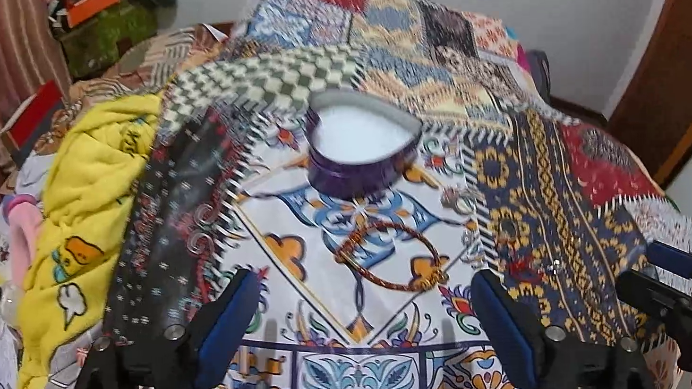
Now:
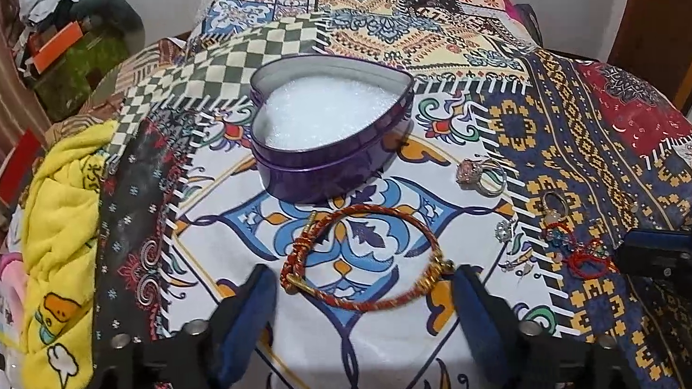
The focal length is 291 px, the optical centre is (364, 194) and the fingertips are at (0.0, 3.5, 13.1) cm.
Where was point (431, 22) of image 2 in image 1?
[446, 71]
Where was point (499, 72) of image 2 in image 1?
[489, 125]
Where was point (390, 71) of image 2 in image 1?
[408, 115]
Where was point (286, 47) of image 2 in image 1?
[331, 76]
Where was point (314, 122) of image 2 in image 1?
[351, 144]
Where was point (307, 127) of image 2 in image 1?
[347, 146]
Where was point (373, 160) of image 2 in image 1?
[386, 176]
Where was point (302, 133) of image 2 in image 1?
[343, 150]
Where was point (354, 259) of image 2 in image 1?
[367, 237]
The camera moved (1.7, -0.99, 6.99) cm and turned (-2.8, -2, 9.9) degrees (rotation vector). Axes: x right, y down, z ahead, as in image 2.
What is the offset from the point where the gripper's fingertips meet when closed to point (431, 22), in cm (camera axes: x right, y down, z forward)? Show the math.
In image 1: (446, 71)
Lens distortion: too large to triangulate
Estimated depth ~ 25.1 cm
Right of the camera ~ 6.8 cm
Down from the camera ~ -17.4 cm
Offset = (right, down, depth) - fingertips = (6.8, -17.4, 25.1) - (0.0, 3.5, 13.1) = (6.8, -20.9, 12.0) cm
Between the fingers? no
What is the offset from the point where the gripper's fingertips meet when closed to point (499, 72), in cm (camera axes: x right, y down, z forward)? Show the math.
In image 1: (489, 125)
Lens distortion: too large to triangulate
Estimated depth ~ 19.9 cm
Right of the camera ~ 10.7 cm
Down from the camera ~ -9.7 cm
Offset = (right, down, depth) - fingertips = (10.7, -9.7, 19.9) - (0.0, 3.5, 13.1) = (10.7, -13.2, 6.8) cm
Between the fingers? no
